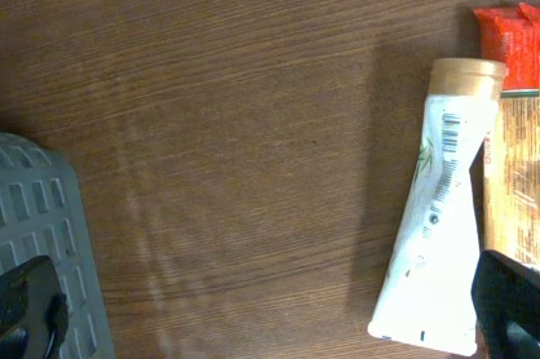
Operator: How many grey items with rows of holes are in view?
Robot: Just one
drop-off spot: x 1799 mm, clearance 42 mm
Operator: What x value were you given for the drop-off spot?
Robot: The x value for the drop-off spot is 1799 mm.
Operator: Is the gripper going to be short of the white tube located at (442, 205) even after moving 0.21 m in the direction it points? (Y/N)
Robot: N
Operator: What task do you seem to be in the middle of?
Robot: I seem to be about to pick up an item from the wooden surface, perhaps to put it in the grey basket, though nothing is being held yet.
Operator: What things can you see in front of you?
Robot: I can see a grey plastic basket, a white tube with a tan cap, and red and brown packaging on a wooden surface.
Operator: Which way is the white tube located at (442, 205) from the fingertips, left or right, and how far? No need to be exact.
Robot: right 0.12 m
